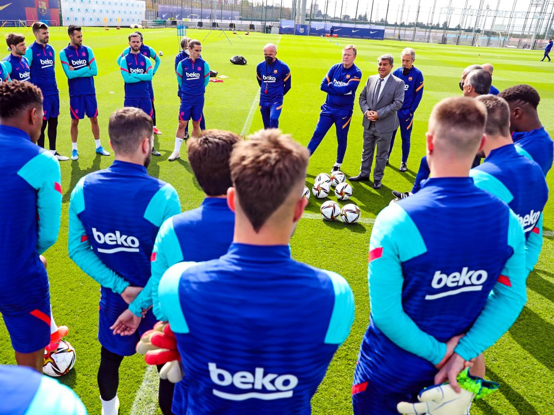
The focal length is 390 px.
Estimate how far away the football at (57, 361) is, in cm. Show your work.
Edge pixels: (61, 340), (61, 376)
Physical size ≈ 31.7 cm
Size in pixels = 376 - 340 = 36 px
Depth = focal length × physical size / size in pixels = 390 × 31.7 / 36 = 343.4 cm
